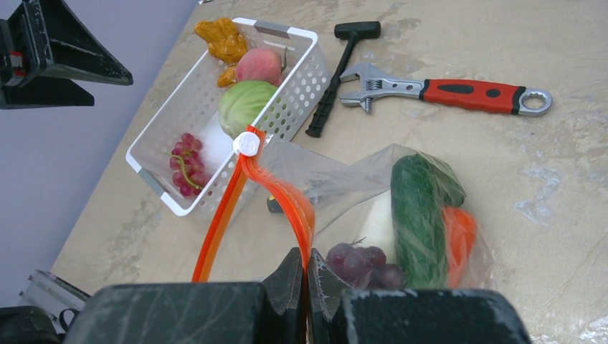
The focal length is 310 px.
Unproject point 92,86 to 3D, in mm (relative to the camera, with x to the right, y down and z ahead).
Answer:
(-456, -189, 648)

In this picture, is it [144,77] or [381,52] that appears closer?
[381,52]

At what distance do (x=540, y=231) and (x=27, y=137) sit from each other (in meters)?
0.799

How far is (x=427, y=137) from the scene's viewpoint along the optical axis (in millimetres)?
371

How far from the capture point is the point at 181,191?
443 millimetres

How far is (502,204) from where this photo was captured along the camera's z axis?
1.006 feet

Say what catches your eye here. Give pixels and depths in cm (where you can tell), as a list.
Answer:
- green vegetable [419, 215]: 25.8 cm
- clear zip-top bag [344, 175]
- orange carrot [459, 240]: 26.4 cm
- black hammer [337, 72]: 46.5 cm
- red-handled wrench [467, 93]: 35.7 cm

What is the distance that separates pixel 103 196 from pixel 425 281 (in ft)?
2.094

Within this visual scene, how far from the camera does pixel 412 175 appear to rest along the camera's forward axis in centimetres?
27.4

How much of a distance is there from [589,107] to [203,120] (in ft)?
1.751

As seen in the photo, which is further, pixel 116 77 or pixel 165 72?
pixel 165 72

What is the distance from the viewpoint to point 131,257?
0.510 m

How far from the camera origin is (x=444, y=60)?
1.338 feet

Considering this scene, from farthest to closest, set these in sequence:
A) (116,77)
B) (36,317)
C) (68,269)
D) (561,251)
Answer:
(68,269), (36,317), (116,77), (561,251)

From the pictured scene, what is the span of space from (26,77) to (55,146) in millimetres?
442

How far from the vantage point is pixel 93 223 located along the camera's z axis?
59.8 centimetres

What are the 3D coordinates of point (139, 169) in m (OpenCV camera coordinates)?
(-0.253, -0.010, 0.461)

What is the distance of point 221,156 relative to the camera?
20.24 inches
